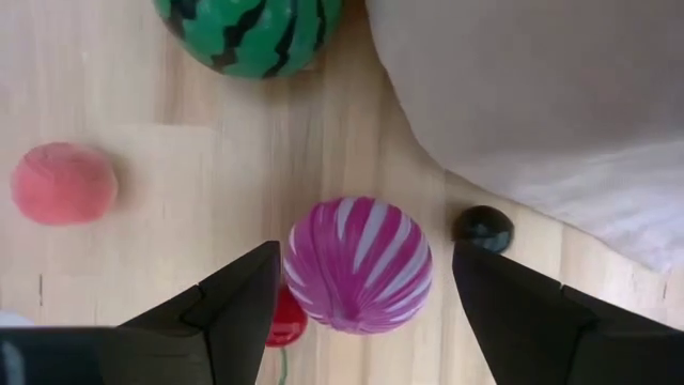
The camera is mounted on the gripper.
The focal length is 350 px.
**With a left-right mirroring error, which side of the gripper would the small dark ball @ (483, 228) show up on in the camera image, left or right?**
Left

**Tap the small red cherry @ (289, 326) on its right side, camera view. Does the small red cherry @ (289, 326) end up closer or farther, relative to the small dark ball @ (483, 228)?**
Farther

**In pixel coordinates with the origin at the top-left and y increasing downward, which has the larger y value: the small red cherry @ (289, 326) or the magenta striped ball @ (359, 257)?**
The small red cherry

